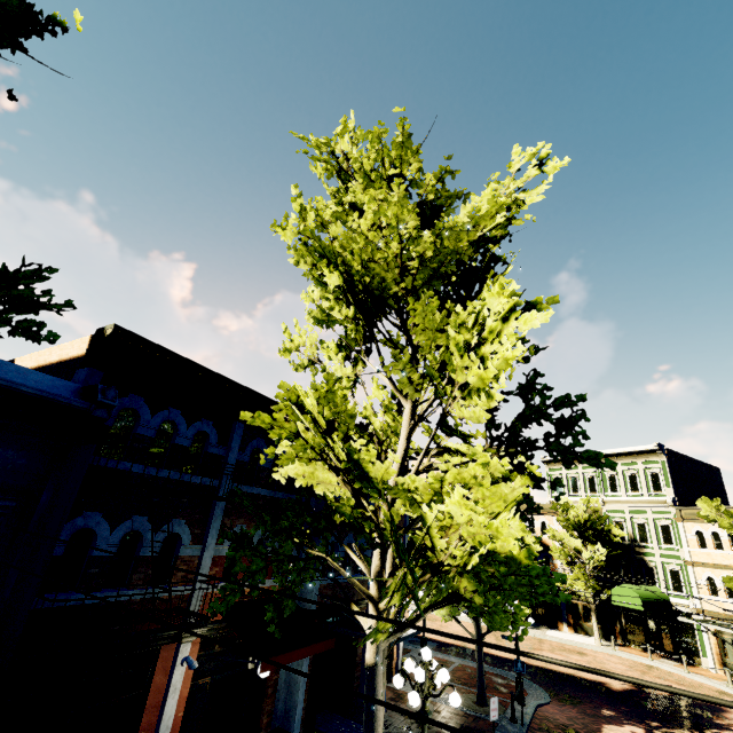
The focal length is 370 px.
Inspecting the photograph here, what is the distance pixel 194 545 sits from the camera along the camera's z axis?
30.2ft

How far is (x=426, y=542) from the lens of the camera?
698 cm

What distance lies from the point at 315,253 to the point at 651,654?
33.2m

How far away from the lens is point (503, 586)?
672 cm

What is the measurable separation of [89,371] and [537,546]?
16.8 metres

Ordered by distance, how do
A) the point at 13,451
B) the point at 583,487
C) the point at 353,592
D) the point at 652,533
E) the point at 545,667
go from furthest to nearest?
the point at 583,487 > the point at 652,533 > the point at 545,667 > the point at 353,592 > the point at 13,451

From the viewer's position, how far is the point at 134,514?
320 inches

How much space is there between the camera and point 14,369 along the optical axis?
18.6ft

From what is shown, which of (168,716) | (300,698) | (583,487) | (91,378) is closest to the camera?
(91,378)

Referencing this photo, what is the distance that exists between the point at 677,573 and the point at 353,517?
31.8 metres

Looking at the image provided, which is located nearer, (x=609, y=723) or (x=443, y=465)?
(x=443, y=465)

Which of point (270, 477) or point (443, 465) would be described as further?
point (270, 477)

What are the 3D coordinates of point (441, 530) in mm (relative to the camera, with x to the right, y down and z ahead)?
(1401, 3069, 6844)

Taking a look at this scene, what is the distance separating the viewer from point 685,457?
30484 mm

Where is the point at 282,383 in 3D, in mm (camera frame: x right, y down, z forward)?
(-1674, 330, 7289)

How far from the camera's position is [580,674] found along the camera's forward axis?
801 inches

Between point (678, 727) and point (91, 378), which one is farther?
point (678, 727)

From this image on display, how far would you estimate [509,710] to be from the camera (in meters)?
14.5

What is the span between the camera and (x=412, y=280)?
9000 millimetres

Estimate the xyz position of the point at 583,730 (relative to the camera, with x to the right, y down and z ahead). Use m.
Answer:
(8.21, 13.75, 13.86)

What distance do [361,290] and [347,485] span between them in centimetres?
445

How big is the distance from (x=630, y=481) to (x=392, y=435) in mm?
30560

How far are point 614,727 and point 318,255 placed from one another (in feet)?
68.1
